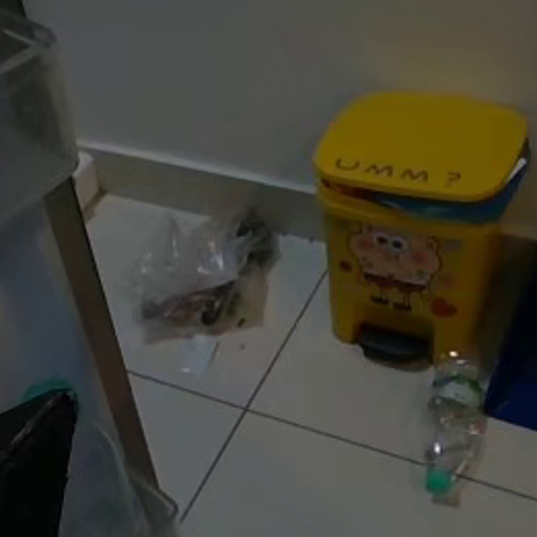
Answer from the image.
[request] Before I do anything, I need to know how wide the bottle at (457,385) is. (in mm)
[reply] 64 mm
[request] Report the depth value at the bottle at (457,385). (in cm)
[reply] 103.5 cm
